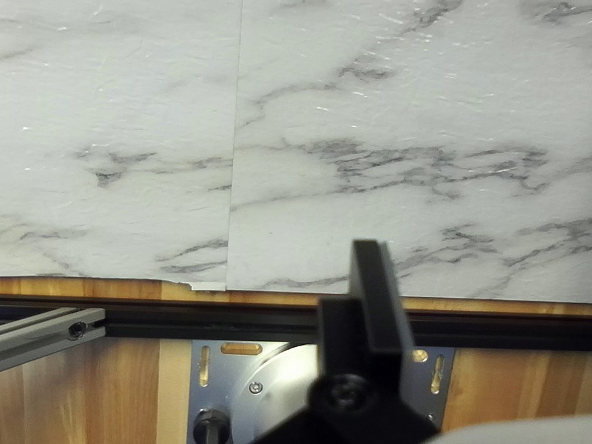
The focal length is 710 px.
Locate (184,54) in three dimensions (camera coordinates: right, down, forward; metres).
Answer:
(-0.067, -0.101, 0.433)

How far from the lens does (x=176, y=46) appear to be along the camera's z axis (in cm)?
43.2

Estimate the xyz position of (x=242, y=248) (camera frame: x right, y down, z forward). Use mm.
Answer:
(-36, 18, 472)

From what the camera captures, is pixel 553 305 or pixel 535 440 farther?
pixel 553 305

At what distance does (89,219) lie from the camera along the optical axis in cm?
45.5

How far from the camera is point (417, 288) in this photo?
49.6 centimetres

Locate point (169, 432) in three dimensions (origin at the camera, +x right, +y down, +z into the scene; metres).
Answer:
(-0.092, 0.152, 0.509)

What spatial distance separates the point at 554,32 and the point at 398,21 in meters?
0.10

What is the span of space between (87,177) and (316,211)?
0.15m

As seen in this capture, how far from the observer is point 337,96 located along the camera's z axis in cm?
45.1

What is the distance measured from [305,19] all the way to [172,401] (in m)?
0.28

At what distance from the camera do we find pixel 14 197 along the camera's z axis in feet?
1.46

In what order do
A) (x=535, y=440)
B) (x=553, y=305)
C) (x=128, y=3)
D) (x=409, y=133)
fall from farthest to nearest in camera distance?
(x=553, y=305) → (x=409, y=133) → (x=128, y=3) → (x=535, y=440)

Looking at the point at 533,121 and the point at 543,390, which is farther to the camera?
the point at 543,390

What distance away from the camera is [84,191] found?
0.45 m

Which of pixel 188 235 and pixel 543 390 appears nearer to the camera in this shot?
pixel 188 235

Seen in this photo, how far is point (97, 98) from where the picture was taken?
435 millimetres

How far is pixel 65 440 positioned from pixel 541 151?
0.39 metres

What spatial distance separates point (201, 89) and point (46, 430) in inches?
10.43

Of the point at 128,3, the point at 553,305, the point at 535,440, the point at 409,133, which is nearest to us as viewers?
the point at 535,440

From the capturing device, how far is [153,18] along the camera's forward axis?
1.396 feet

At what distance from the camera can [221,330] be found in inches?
18.96

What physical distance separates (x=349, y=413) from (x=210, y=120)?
1.196 feet
